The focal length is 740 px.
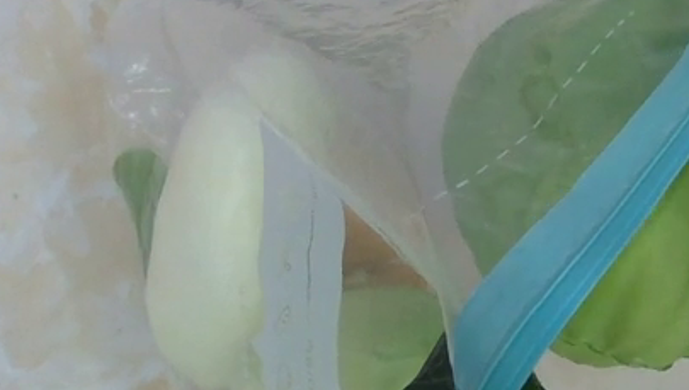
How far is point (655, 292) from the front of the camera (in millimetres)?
139

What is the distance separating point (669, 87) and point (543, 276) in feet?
0.15

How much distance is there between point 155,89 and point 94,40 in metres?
0.04

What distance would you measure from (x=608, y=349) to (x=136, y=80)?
0.27 m

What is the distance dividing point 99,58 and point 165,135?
48 mm

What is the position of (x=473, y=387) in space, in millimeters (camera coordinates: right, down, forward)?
(18, 27, 99)

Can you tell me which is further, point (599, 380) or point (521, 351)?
point (599, 380)

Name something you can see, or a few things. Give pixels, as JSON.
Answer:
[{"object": "zip-top bag", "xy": [327, 62]}]

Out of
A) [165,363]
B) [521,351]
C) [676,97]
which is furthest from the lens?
[165,363]

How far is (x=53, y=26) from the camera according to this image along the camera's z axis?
364mm

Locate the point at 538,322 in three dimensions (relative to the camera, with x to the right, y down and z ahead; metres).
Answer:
(0.026, 0.017, 0.097)

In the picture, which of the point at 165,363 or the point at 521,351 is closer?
the point at 521,351

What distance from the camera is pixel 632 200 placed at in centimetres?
10.5

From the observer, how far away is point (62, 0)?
36.6cm

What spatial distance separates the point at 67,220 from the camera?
0.35 metres

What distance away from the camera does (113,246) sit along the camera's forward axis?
348mm

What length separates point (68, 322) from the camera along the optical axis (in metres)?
0.34

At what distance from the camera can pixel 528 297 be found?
10.0 cm
